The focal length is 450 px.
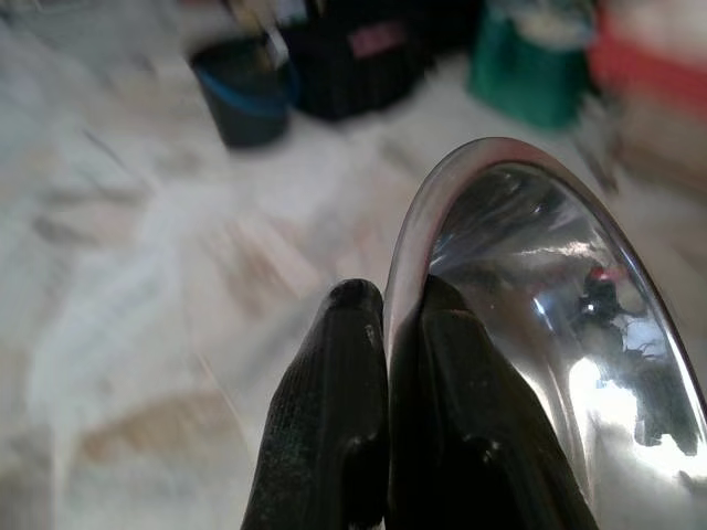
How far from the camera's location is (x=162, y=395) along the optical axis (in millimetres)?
869

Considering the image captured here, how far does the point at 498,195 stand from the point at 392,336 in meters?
0.083

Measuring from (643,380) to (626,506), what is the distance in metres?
0.045

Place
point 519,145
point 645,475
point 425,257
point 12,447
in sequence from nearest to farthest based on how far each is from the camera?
point 425,257
point 519,145
point 645,475
point 12,447

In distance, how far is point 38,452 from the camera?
0.824 metres

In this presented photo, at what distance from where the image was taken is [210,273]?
1.062 m

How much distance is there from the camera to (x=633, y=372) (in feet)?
0.560

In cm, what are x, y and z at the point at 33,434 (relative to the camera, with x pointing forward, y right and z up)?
(84.1, -61.0, -31.7)

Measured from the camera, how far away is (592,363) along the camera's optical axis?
6.87 inches

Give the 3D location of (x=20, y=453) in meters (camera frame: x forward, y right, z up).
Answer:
(0.825, -0.622, -0.345)

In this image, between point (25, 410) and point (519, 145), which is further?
point (25, 410)

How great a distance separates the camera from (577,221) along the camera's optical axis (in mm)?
160

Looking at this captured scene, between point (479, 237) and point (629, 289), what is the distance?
0.065 m

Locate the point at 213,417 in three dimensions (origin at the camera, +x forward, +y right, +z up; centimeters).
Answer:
(84.0, -27.0, -28.5)

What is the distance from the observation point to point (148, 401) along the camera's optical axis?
0.863 metres

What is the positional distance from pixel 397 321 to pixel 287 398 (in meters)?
0.023

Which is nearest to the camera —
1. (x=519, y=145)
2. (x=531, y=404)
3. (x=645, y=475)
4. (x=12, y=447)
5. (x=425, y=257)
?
(x=531, y=404)

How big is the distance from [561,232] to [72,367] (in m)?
1.022

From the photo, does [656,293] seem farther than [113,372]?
No

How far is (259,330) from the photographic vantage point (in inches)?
37.47

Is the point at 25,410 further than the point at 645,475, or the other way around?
the point at 25,410

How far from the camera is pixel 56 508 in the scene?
780 mm

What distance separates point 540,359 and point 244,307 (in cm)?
88.1
